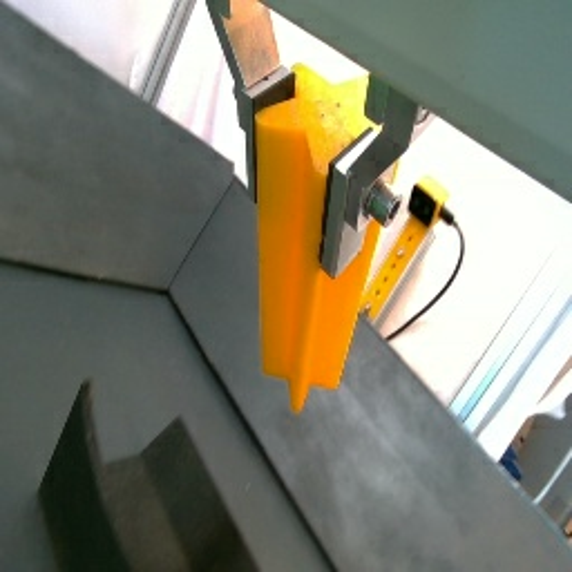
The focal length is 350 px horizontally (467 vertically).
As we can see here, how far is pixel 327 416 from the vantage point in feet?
1.395

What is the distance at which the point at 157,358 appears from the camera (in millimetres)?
413

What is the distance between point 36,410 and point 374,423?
344 mm

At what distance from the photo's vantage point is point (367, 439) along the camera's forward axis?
0.412m

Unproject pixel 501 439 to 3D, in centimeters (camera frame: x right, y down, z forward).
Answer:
(29.1, 14.8, 45.3)

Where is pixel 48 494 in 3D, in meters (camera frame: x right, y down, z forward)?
(-0.153, 0.103, 0.230)

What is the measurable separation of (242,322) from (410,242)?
270mm

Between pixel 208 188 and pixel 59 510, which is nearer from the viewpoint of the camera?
pixel 59 510

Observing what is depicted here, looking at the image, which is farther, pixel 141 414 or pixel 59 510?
pixel 141 414

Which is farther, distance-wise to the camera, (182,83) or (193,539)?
(182,83)

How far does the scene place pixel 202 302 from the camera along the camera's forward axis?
0.511 m

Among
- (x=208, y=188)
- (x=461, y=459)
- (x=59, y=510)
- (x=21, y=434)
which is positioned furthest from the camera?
(x=208, y=188)

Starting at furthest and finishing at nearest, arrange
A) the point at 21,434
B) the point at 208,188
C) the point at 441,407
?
the point at 208,188
the point at 441,407
the point at 21,434

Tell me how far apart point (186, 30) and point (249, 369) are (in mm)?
797

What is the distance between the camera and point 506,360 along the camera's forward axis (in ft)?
1.510

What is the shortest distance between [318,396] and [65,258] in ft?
1.066

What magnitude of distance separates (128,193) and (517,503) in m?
0.547

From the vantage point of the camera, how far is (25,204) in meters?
0.371

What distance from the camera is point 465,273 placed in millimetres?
520

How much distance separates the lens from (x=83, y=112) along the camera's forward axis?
0.428m

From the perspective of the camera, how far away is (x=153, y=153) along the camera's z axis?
50.9cm

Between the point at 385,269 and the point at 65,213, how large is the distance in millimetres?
442

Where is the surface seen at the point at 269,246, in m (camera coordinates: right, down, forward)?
(-0.005, -0.014, 0.158)
